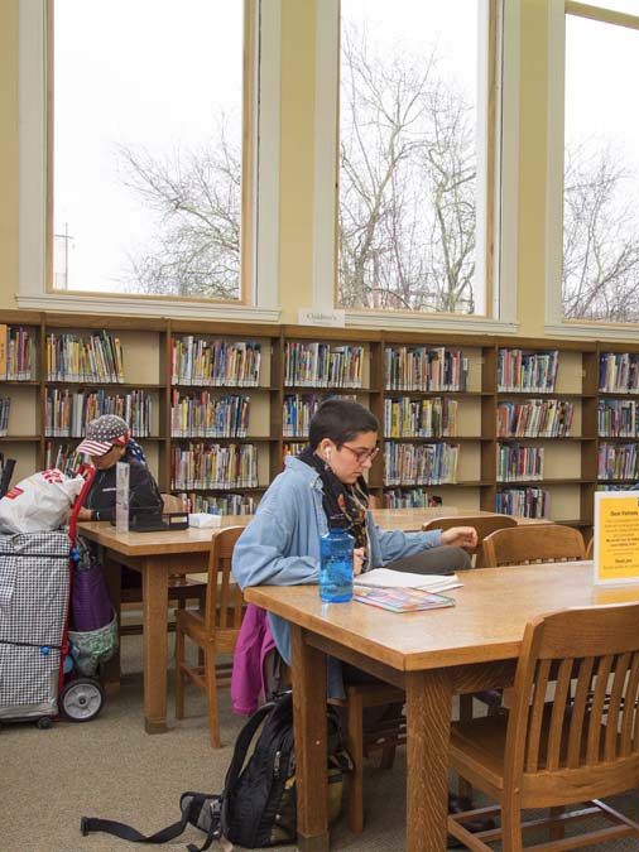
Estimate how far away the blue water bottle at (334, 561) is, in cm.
263.3
